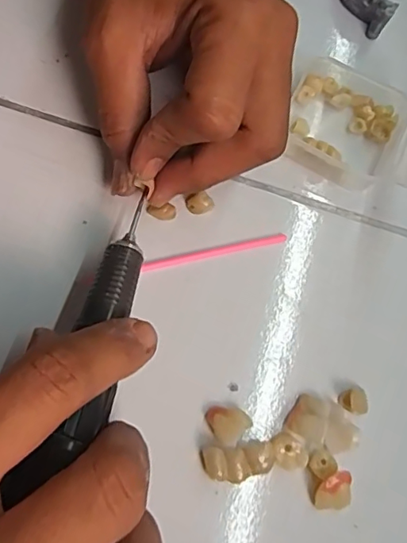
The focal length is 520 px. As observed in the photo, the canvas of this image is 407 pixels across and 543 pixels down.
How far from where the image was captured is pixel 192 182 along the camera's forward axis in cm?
21.7

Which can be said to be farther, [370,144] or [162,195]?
[370,144]

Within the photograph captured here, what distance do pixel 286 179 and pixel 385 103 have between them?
6.6 cm

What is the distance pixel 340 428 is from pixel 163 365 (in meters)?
0.07

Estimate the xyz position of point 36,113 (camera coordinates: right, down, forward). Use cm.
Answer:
(-8.4, -8.0, 24.5)

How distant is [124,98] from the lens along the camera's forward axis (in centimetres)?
20.6

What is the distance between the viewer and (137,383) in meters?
0.22

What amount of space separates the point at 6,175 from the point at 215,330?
0.396 ft

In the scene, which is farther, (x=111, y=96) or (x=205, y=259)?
(x=205, y=259)

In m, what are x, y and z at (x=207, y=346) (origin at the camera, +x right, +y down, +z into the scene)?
(0.001, 0.029, 0.232)

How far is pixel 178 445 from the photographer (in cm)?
21.9

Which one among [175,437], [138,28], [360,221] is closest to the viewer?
[138,28]

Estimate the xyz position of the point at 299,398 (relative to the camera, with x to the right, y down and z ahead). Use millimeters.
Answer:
(37, 48, 232)

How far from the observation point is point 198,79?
182mm

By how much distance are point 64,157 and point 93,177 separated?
0.059 feet

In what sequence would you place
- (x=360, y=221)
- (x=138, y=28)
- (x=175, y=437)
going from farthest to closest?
(x=360, y=221), (x=175, y=437), (x=138, y=28)

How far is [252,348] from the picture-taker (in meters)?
0.24

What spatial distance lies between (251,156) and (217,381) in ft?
0.31

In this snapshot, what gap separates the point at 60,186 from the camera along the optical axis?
23.8cm

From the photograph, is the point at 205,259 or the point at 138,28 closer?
the point at 138,28

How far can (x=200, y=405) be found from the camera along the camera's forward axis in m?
0.23

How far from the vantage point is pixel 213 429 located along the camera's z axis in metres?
0.22

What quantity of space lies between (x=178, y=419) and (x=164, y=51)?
152 mm
